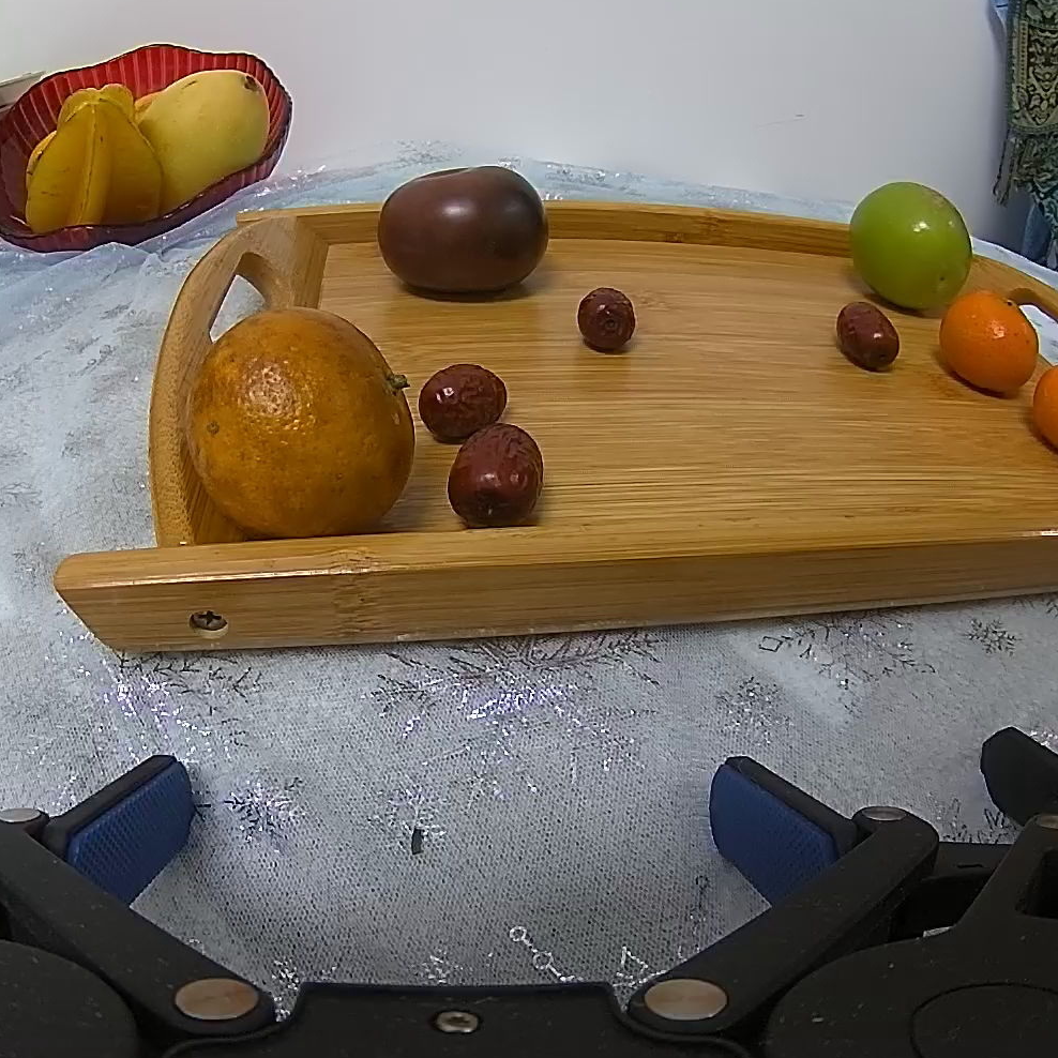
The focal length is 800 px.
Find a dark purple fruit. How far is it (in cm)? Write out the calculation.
Location: (492, 481)
Edges: (450, 474), (542, 474)
Apparent size = 542 - 450 = 92 px
Actual size ≈ 2.1 cm
Depth = focal length × actual size / apparent size = 800 × 2.1 / 92 = 18.3 cm
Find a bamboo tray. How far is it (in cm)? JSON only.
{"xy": [729, 471], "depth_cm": 21.0}
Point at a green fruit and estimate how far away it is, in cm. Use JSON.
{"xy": [908, 235], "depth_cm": 28.1}
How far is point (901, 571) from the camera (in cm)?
16.8
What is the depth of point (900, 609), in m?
0.183
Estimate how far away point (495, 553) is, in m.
0.157
